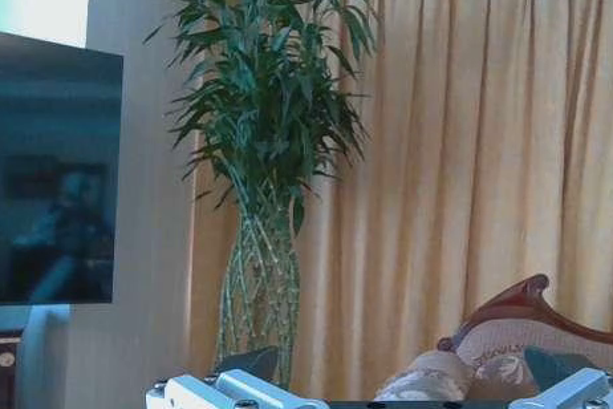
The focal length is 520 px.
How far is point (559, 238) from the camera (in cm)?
230.9
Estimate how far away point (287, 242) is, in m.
2.022
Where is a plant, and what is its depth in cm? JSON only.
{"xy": [268, 177], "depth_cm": 195.8}
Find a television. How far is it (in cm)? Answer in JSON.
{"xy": [31, 162], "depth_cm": 183.2}
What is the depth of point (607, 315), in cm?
227.3
